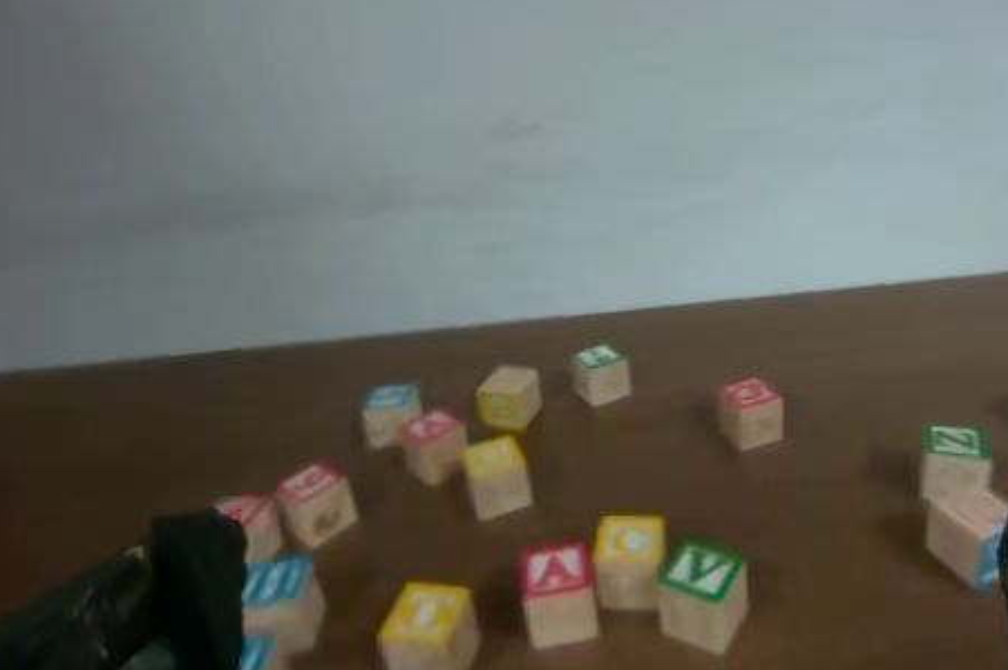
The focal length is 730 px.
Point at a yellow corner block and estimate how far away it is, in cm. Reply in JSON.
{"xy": [428, 610], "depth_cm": 31.3}
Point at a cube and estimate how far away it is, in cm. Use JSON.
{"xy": [562, 610], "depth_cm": 32.0}
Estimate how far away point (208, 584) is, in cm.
8.0
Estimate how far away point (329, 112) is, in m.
0.576
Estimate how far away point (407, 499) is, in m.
0.436
